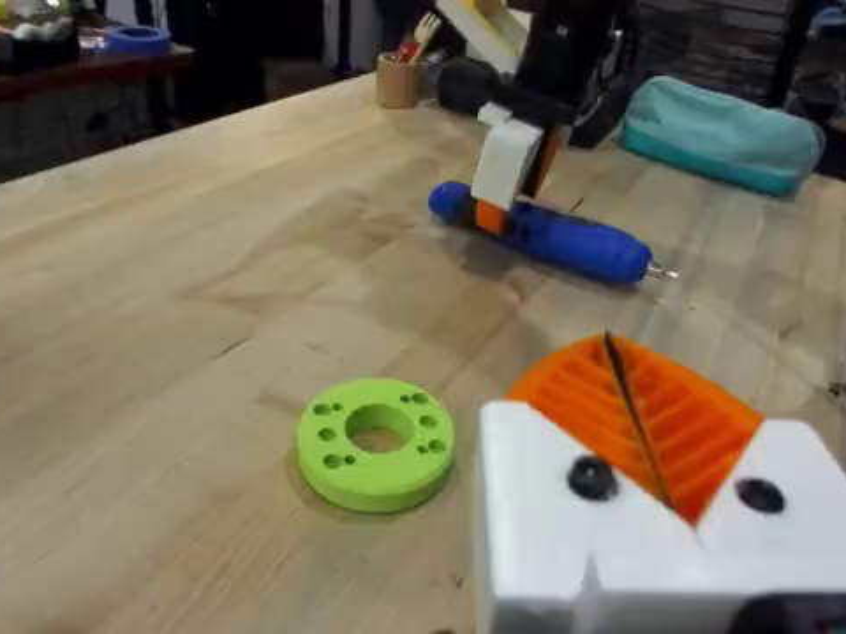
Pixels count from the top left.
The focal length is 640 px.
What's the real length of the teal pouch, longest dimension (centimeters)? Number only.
23.3
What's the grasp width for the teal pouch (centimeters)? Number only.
10.3
